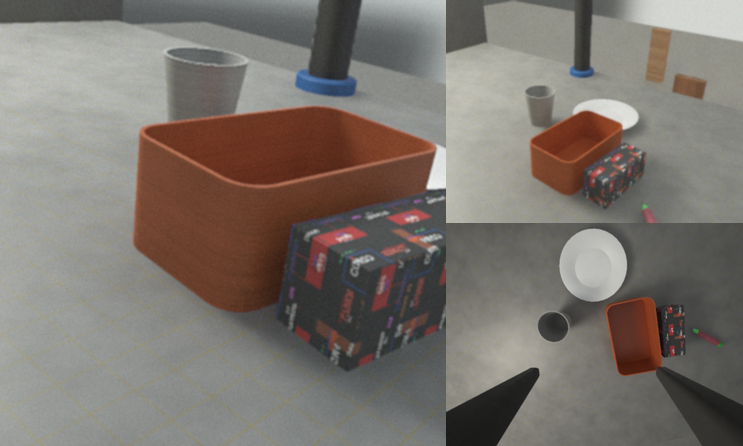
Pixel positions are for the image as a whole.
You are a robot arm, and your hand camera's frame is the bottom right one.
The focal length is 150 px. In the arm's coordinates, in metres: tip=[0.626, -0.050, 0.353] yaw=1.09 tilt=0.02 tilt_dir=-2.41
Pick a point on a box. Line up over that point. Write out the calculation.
Box: at (671, 330)
Spot straight below the gripper: (598, 316)
Error right in the picture ~ 0.189 m
Error up in the picture ~ -0.032 m
Picture right, in the arm's axes = (cos(yaw), sin(yaw)) = (cos(1.09), sin(1.09)) = (0.462, 0.887)
Picture up, in the arm's axes = (-sin(yaw), cos(yaw)) = (-0.887, 0.462)
Move = error right * picture right + error up * picture up = 0.189 * (0.462, 0.887) + (-0.032) * (-0.887, 0.462) = (0.116, 0.153) m
New position = tip + move = (0.626, -0.050) + (0.116, 0.153) = (0.742, 0.103) m
Length of the move = sqrt(0.116**2 + 0.153**2) = 0.192 m
Already lined up (within 0.02 m)? 0.192 >= 0.02, so no
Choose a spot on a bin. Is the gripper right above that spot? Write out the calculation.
Bin: at (634, 335)
Spot straight below the gripper: (598, 316)
Error right in the picture ~ 0.108 m
Error up in the picture ~ -0.061 m
Picture right, in the arm's axes = (cos(yaw), sin(yaw)) = (cos(1.09), sin(1.09)) = (0.462, 0.887)
Picture up, in the arm's axes = (-sin(yaw), cos(yaw)) = (-0.887, 0.462)
Move = error right * picture right + error up * picture up = 0.108 * (0.462, 0.887) + (-0.061) * (-0.887, 0.462) = (0.104, 0.068) m
New position = tip + move = (0.626, -0.050) + (0.104, 0.068) = (0.730, 0.018) m
Length of the move = sqrt(0.104**2 + 0.068**2) = 0.124 m
Lined up (within 0.02 m)? 0.124 >= 0.02, so no
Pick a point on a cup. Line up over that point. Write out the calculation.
Cup: at (554, 325)
Spot straight below the gripper: (598, 316)
Error right in the picture ~ -0.135 m
Error up in the picture ~ -0.026 m
Picture right, in the arm's axes = (cos(yaw), sin(yaw)) = (cos(1.09), sin(1.09)) = (0.462, 0.887)
Picture up, in the arm's axes = (-sin(yaw), cos(yaw)) = (-0.887, 0.462)
Move = error right * picture right + error up * picture up = -0.135 * (0.462, 0.887) + (-0.026) * (-0.887, 0.462) = (-0.039, -0.132) m
New position = tip + move = (0.626, -0.050) + (-0.039, -0.132) = (0.587, -0.182) m
Length of the move = sqrt((-0.039)**2 + (-0.132)**2) = 0.138 m
Already lined up (within 0.02 m)? 0.138 >= 0.02, so no
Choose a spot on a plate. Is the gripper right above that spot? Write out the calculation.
Plate: at (593, 264)
Spot straight below the gripper: (598, 316)
Error right in the picture ~ -0.013 m
Error up in the picture ~ 0.142 m
Picture right, in the arm's axes = (cos(yaw), sin(yaw)) = (cos(1.09), sin(1.09)) = (0.462, 0.887)
Picture up, in the arm's axes = (-sin(yaw), cos(yaw)) = (-0.887, 0.462)
Move = error right * picture right + error up * picture up = -0.013 * (0.462, 0.887) + 0.142 * (-0.887, 0.462) = (-0.132, 0.054) m
New position = tip + move = (0.626, -0.050) + (-0.132, 0.054) = (0.494, 0.004) m
Length of the move = sqrt((-0.132)**2 + 0.054**2) = 0.143 m
Lined up (within 0.02 m)? 0.143 >= 0.02, so no
